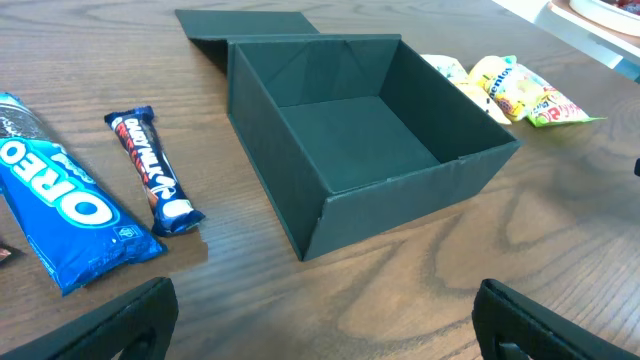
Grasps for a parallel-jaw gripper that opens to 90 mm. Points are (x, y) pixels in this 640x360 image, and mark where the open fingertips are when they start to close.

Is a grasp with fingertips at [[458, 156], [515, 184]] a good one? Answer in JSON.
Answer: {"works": true}

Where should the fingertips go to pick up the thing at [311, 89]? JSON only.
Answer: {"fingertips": [[280, 232], [328, 173]]}

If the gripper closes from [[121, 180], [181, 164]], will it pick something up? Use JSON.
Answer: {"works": true}

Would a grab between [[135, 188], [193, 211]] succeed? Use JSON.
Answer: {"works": false, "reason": "finger_hits_object"}

